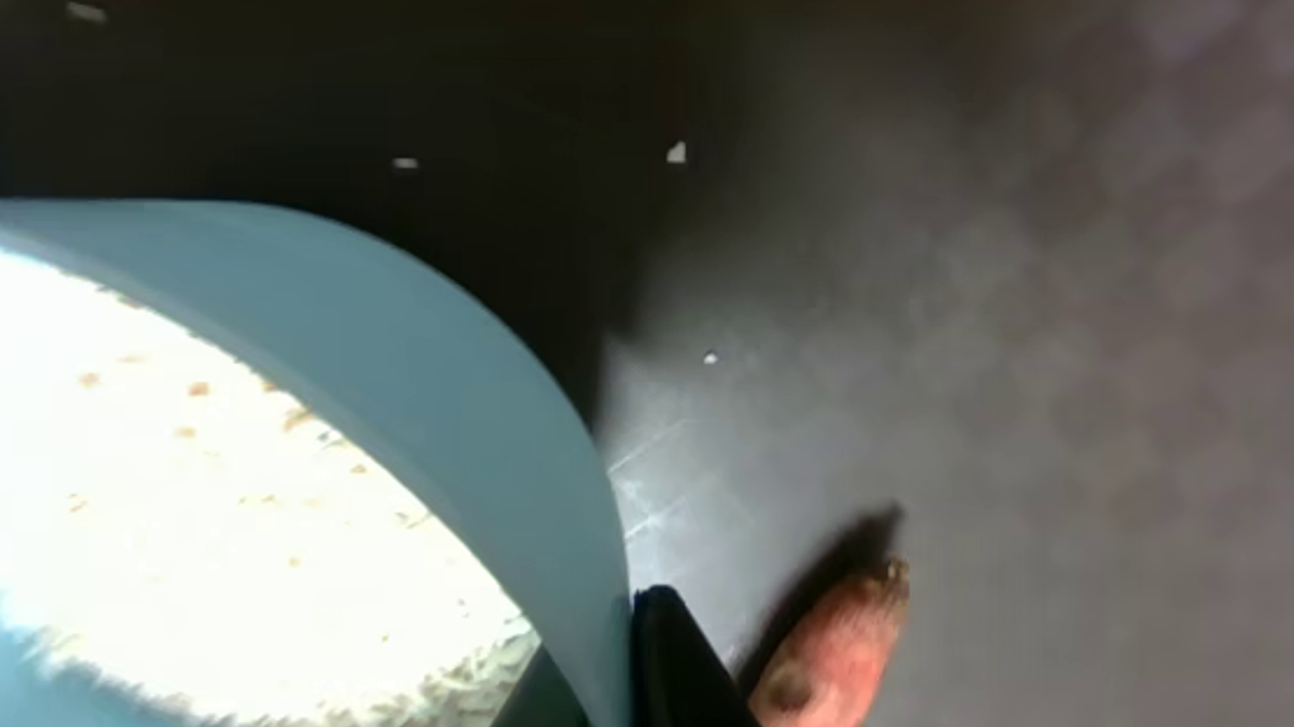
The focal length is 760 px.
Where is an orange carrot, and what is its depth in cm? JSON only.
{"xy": [821, 676], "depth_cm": 13.2}
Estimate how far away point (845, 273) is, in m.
0.118
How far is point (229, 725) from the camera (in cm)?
13.1
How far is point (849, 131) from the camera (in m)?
0.109
